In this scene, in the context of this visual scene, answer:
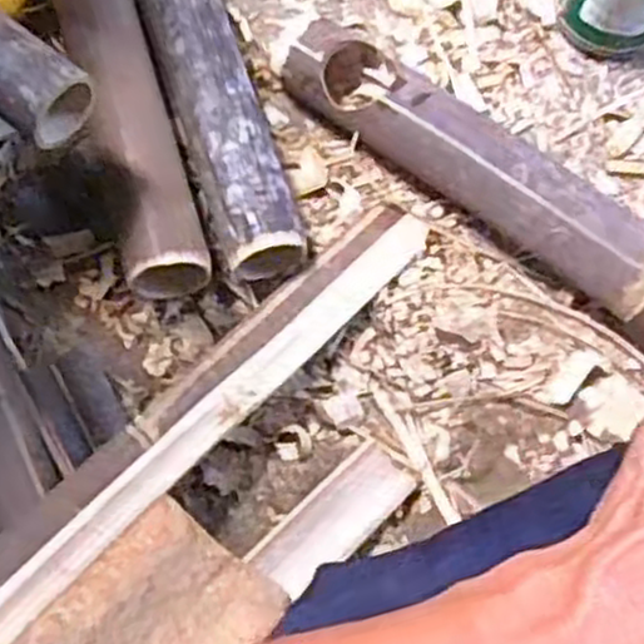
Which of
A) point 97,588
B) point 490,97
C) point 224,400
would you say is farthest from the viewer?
point 490,97

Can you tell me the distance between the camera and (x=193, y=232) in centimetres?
72.0

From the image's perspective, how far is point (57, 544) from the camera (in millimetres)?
608

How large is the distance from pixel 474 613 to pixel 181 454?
38.1cm

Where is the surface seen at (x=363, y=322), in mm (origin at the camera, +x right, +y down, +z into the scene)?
(33, -1, 751)

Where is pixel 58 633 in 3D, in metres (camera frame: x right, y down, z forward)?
(-0.156, 0.182, 0.550)

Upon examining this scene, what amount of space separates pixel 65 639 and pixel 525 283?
17.92 inches

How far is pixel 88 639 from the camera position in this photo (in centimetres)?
55.7

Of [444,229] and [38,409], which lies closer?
[38,409]

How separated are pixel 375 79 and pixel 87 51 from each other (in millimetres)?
254

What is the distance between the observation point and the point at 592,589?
0.928 feet

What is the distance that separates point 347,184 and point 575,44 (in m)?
0.28

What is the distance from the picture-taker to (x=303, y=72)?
774 mm

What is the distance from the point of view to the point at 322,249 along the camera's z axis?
0.77m

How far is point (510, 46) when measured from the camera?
866mm

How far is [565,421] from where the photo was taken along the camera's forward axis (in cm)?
74.8

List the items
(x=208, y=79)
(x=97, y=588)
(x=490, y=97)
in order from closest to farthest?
1. (x=97, y=588)
2. (x=208, y=79)
3. (x=490, y=97)

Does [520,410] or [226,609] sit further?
[520,410]

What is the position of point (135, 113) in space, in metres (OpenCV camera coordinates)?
(-0.153, -0.172, 0.740)

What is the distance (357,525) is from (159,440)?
6.52 inches

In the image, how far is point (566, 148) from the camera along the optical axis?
2.757ft

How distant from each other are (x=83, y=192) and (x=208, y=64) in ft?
0.53
